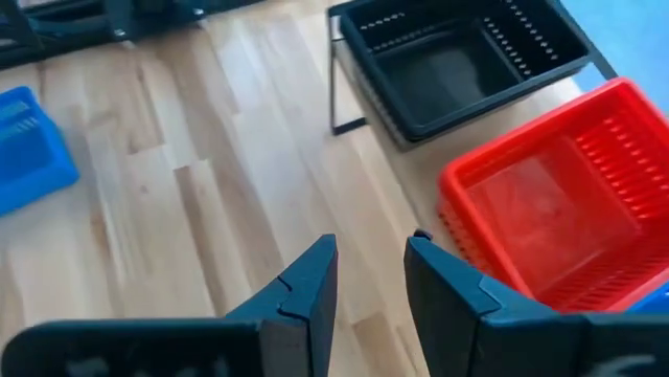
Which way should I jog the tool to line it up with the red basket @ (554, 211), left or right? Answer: right
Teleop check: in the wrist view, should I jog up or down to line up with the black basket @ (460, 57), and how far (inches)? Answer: 2.4 up
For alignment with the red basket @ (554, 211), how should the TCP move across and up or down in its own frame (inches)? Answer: 6.3 right; 2.1 down
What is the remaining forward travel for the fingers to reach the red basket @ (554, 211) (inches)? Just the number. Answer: 5.9
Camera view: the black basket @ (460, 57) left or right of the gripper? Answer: right
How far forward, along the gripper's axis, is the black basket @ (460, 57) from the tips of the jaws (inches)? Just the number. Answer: 9.2
